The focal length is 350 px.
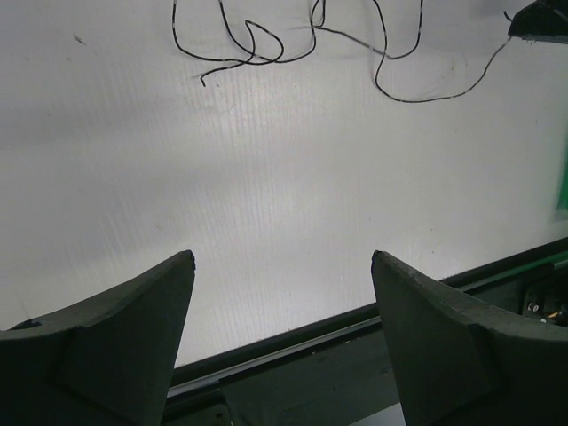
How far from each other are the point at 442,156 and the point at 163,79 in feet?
0.872

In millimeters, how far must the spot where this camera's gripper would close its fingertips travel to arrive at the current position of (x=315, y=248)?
180

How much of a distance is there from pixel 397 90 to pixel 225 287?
9.01 inches

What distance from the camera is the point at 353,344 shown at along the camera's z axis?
38.4cm

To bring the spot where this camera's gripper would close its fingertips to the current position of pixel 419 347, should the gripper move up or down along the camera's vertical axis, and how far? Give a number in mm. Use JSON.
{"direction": "down", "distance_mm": 19}

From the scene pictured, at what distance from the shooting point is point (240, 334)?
1.077ft

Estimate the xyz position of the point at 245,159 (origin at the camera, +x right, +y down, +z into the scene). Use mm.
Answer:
(-32, -47, 275)

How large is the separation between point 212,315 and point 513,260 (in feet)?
1.264

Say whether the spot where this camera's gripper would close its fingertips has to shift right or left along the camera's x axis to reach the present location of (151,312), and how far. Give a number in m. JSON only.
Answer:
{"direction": "left", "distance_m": 0.038}

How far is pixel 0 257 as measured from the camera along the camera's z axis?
0.775 ft

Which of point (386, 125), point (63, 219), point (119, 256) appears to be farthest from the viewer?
point (386, 125)

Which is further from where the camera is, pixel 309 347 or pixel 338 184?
pixel 309 347

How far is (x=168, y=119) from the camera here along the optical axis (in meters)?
0.246

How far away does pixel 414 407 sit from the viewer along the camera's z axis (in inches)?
4.05

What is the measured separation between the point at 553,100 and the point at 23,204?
0.505 meters

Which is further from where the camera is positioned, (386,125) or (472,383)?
(386,125)

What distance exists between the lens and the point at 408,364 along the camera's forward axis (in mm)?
107

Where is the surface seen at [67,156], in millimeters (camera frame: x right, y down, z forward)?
(-146, -42, 231)

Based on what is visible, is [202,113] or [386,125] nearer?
[202,113]

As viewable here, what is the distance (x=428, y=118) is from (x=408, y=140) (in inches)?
1.11

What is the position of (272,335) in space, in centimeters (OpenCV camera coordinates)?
(-1.4, 11.6, 34.3)

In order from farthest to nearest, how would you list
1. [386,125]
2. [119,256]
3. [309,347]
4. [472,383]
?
[309,347], [386,125], [119,256], [472,383]

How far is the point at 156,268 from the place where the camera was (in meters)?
0.119

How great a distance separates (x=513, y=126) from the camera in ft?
1.208

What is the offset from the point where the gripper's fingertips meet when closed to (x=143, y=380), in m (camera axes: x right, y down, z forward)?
(-0.039, 0.028, -0.052)

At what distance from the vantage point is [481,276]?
432 mm
